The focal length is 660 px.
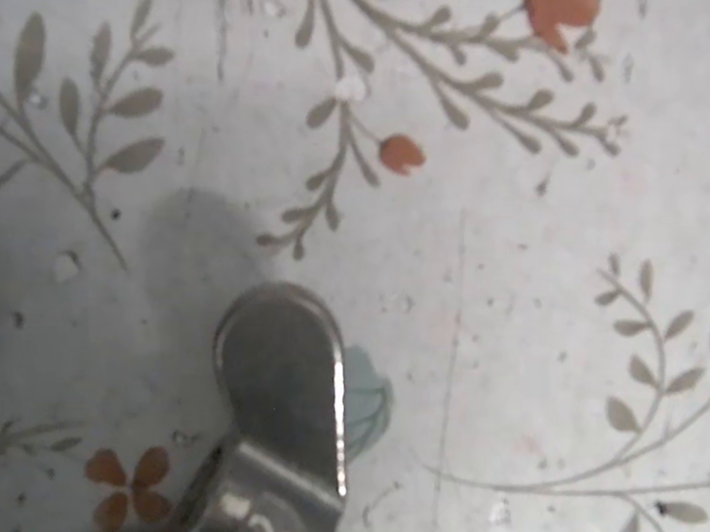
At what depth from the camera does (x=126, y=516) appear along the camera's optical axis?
87 millimetres

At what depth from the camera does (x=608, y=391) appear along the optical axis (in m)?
0.106

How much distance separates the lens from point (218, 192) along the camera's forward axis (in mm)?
88

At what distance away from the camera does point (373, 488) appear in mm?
97

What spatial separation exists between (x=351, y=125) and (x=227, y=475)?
4.7 cm

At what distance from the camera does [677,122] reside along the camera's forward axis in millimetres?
106

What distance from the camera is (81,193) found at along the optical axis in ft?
0.274

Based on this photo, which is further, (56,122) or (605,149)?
(605,149)

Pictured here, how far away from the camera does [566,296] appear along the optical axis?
0.339 feet

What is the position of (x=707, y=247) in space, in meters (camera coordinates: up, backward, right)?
(0.002, -0.109, 0.053)

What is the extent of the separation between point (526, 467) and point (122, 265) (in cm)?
6.7

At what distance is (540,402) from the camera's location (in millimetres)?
103

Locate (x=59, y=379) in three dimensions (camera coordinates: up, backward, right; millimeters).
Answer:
(-14, -84, -40)

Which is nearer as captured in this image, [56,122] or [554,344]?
[56,122]

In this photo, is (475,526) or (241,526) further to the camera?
(475,526)

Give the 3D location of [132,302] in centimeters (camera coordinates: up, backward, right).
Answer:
(-0.5, -8.6, -3.0)

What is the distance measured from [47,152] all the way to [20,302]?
0.061 feet

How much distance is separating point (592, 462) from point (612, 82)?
0.054 meters

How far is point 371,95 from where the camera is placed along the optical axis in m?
0.094

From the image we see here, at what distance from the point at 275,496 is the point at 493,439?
3.9 centimetres

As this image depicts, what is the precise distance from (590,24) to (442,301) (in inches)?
1.66
